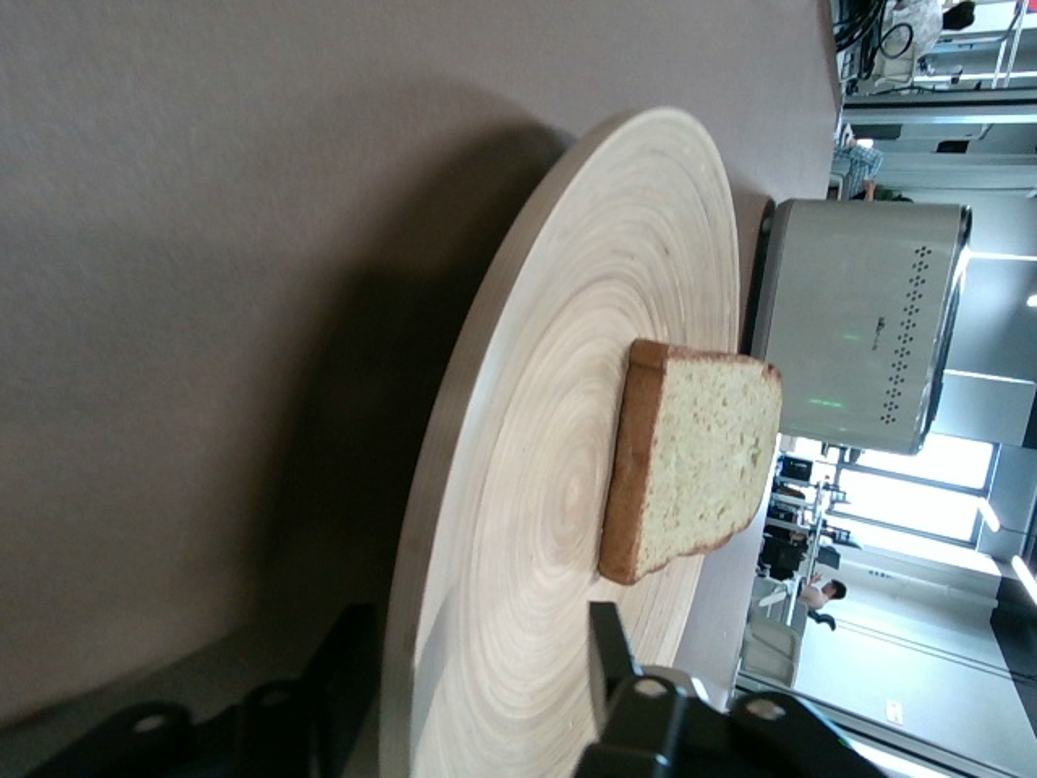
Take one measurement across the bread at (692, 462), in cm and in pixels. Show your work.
True span ≈ 10.9 cm
Edge pixels: (678, 557), (710, 350)
Span in pixels = sqrt((710 - 678)^2 + (557 - 350)^2) = 209 px
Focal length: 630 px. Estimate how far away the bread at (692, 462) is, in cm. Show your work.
Distance from the camera = focal length * true span / span in pixels = 630 * 10.9 / 209 = 32.9 cm
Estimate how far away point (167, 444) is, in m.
0.117
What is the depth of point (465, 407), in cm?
12.2
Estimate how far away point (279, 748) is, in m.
0.093
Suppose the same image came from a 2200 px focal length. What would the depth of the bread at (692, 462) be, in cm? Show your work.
Distance from the camera = focal length * true span / span in pixels = 2200 * 10.9 / 209 = 114.7 cm
